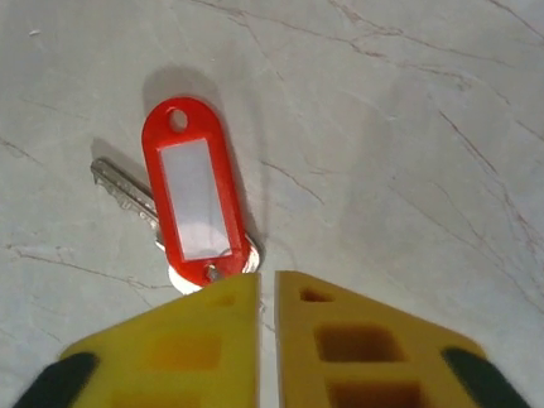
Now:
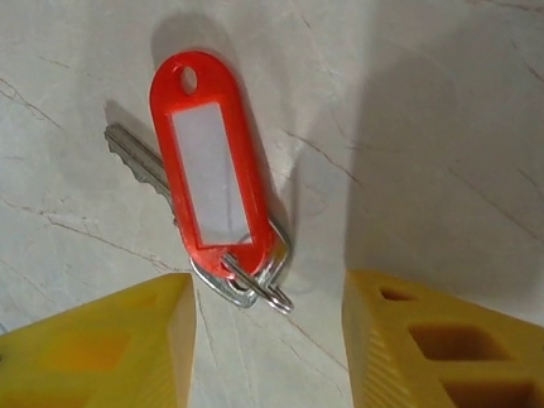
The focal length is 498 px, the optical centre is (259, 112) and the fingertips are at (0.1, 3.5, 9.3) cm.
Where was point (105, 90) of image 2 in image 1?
[92, 129]
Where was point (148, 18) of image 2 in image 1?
[141, 68]
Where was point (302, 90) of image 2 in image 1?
[275, 128]
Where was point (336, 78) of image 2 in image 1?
[303, 120]
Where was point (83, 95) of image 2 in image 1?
[69, 133]
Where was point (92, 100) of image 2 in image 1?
[78, 138]
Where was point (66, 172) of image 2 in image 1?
[42, 205]
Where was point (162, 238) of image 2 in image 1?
[141, 259]
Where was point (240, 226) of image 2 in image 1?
[221, 241]
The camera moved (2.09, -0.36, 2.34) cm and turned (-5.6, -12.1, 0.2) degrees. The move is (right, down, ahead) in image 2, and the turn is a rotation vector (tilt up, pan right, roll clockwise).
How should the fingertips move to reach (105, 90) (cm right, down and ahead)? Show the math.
In image 1: (92, 129)
Lens distortion: small
With the camera's turn undone = (92, 129) rotated by (5.6, 12.1, -0.2) degrees = (203, 81)
Parallax in x = 203 − 105 = 98 px
Pixels from centre = 203 − 259 = -56 px
Depth = (focal length × move right − pixels from centre × move ahead) / parallax = (498 × 2.09 − (-56) × 2.34) / 98 = (1040.82 − (-131.04)) / 98 = 1171.86 / 98 = 12.0 cm
Right of the camera = (x − centre x) × depth / focal length = (105 − 259) × 12.0 / 498 = -3.7 cm
Down from the camera = (y − centre y) × depth / focal length = (90 − 112) × 12.0 / 498 = -0.5 cm
From the fingertips = (right, down, depth) − fingertips = (-3.7, -0.5, 12.0) − (0.1, 3.5, 9.3) = (-3.8, -4.0, 2.7) cm
Between the fingers? no
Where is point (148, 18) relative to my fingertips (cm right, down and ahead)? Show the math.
In image 1: (141, 68)
Lens distortion: small
With the camera's turn undone = (141, 68) rotated by (5.6, 12.1, -0.2) degrees = (247, 20)
Parallax in x = 247 − 148 = 99 px
Pixels from centre = 247 − 259 = -12 px
Depth = (focal length × move right − pixels from centre × move ahead) / parallax = (498 × 2.09 − (-12) × 2.34) / 99 = (1040.82 − (-28.08)) / 99 = 1068.9 / 99 = 10.8 cm
Right of the camera = (x − centre x) × depth / focal length = (148 − 259) × 10.8 / 498 = -2.4 cm
Down from the camera = (y − centre y) × depth / focal length = (18 − 112) × 10.8 / 498 = -2.0 cm
From the fingertips = (right, down, depth) − fingertips = (-2.4, -2.0, 10.8) − (0.1, 3.5, 9.3) = (-2.5, -5.5, 1.5) cm
Between the fingers? no
